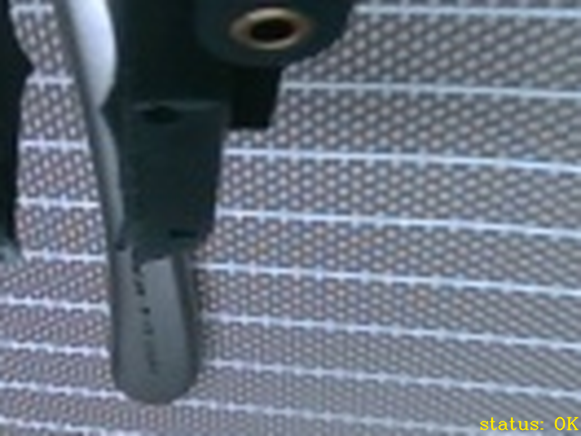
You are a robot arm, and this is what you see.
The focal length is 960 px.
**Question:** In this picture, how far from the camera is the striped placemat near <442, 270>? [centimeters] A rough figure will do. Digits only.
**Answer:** 17

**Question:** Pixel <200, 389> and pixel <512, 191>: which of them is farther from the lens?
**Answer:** pixel <200, 389>

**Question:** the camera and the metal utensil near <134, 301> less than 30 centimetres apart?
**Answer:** yes

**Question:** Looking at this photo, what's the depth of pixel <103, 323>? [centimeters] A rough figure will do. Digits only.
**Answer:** 19

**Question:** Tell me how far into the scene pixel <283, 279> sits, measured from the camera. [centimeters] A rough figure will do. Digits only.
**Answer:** 17

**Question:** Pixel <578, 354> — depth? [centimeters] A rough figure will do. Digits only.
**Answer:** 18

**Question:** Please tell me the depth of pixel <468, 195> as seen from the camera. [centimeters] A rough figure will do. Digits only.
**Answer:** 16

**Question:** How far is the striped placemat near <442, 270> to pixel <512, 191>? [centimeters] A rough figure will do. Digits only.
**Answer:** 2

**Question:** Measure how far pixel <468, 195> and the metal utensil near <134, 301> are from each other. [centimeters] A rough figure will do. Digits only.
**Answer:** 6

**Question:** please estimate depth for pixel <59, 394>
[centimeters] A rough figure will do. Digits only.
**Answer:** 20

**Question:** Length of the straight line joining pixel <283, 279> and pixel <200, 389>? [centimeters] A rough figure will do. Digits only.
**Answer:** 4

